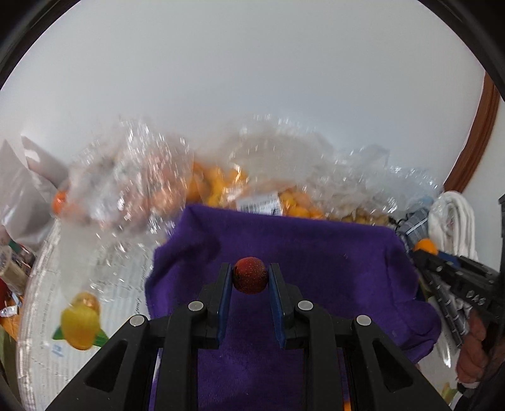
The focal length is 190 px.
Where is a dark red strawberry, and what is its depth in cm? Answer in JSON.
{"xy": [249, 275], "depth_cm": 11.1}
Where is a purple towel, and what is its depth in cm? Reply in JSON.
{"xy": [315, 265], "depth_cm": 23.0}
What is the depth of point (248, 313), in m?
0.172
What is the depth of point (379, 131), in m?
0.279
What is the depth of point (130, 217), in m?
0.190
